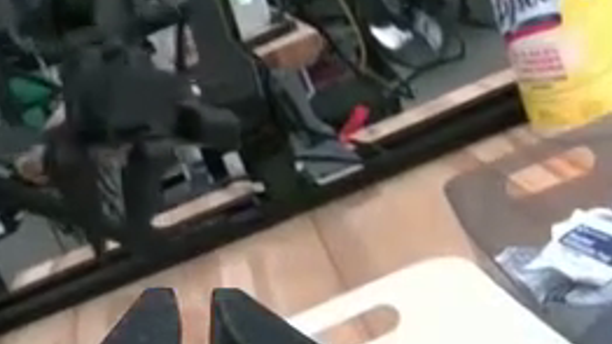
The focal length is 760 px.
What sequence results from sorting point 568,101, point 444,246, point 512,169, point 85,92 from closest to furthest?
1. point 85,92
2. point 512,169
3. point 444,246
4. point 568,101

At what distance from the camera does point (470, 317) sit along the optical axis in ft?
1.358

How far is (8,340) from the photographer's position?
2.483ft

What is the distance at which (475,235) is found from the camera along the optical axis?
52.4 cm

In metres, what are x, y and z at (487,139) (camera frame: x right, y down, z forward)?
(0.170, -0.031, 0.803)

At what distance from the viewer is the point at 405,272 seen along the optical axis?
43.6 centimetres

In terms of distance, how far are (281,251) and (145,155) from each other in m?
0.240

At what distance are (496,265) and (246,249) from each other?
12.13 inches

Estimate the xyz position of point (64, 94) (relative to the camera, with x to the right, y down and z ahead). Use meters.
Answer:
(-0.162, -0.052, 0.491)

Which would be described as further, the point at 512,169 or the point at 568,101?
the point at 568,101

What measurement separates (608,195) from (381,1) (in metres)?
4.387

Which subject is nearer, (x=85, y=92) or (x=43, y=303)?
(x=85, y=92)

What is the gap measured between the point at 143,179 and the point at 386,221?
10.26 inches

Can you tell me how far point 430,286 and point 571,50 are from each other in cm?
33.2

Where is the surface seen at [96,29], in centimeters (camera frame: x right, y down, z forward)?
(-13.8, -9.5, 49.0)

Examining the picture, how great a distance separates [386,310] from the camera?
448 millimetres

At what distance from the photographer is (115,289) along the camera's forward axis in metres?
0.783

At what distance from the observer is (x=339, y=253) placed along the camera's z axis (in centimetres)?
68.1

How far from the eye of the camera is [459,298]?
1.390 feet

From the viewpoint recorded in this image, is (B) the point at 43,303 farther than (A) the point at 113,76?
Yes

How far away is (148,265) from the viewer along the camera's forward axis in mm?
787

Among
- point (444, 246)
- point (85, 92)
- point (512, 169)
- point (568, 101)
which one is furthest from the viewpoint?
point (568, 101)

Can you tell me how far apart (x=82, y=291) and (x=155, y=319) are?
0.734 meters
